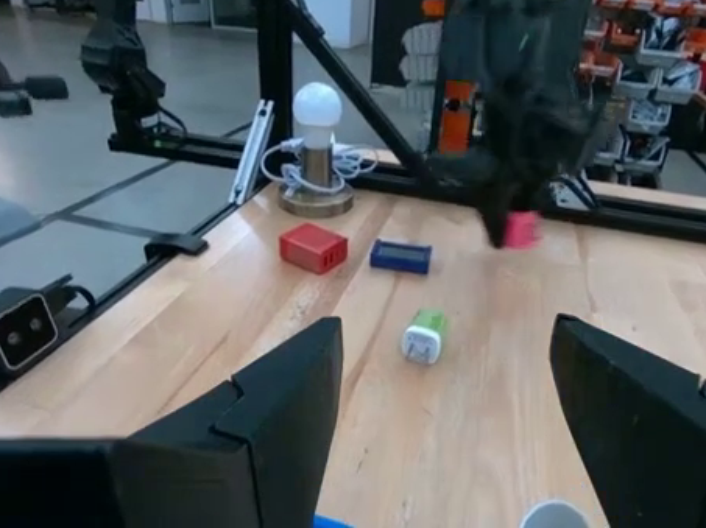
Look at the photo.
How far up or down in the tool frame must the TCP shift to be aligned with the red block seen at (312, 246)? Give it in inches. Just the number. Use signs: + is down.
4.6

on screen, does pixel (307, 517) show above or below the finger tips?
below

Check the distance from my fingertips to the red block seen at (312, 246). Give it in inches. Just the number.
16.0

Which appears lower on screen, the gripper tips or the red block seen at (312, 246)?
the gripper tips

